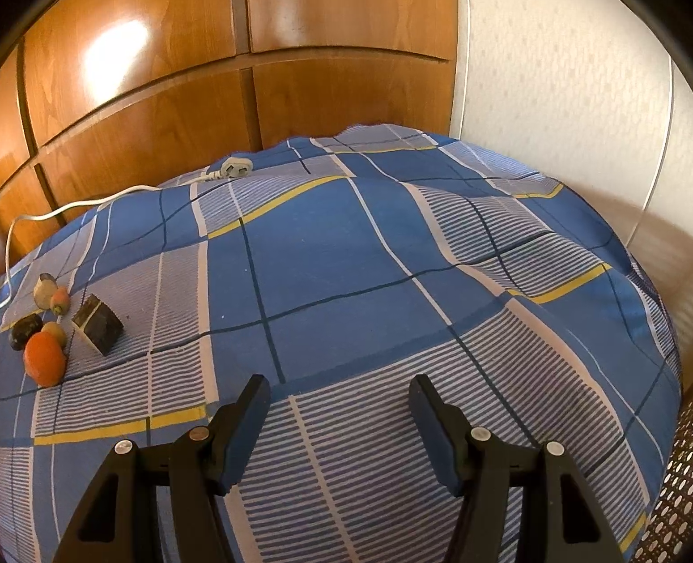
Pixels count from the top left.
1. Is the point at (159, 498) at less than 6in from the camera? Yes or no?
yes
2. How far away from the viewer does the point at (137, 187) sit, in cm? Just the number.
28.9
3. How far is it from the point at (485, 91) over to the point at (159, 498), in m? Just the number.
0.649
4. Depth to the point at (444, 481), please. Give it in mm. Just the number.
62
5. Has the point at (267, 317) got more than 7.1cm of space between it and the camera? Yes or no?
yes
